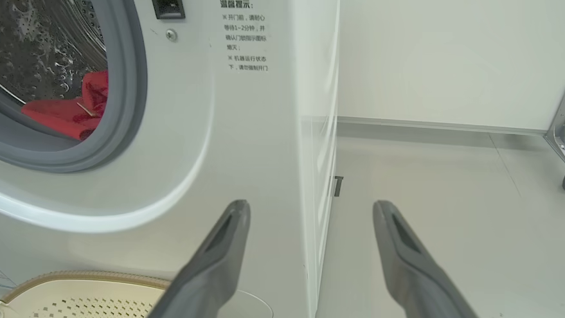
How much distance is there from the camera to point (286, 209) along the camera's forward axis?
28.6cm

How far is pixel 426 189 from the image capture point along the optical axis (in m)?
0.70

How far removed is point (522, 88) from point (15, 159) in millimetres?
922

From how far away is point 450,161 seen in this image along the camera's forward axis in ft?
2.54

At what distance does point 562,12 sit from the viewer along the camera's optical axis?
59.4cm

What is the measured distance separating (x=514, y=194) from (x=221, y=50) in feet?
2.38

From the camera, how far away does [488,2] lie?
0.62m

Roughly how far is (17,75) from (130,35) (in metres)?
0.32

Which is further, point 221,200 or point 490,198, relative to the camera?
point 490,198

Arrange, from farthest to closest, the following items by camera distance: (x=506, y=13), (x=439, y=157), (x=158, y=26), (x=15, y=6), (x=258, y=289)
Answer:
(x=439, y=157) → (x=506, y=13) → (x=15, y=6) → (x=258, y=289) → (x=158, y=26)

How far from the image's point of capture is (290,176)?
263 millimetres

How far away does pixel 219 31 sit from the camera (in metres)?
0.21

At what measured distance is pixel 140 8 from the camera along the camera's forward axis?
22.6cm

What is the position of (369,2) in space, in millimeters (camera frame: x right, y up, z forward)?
(183, 327, 673)

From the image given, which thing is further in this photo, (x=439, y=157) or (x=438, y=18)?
(x=439, y=157)

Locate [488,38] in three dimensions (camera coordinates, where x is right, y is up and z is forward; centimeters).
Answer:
(43.5, 25.6, 65.7)

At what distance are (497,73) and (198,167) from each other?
72.4 centimetres

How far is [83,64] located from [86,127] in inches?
11.13

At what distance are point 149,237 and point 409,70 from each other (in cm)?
65.9

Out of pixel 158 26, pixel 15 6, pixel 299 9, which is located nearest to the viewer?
pixel 299 9

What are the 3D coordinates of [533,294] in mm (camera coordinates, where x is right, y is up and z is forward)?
(404, -218, 470)

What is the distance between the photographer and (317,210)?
37.5 centimetres
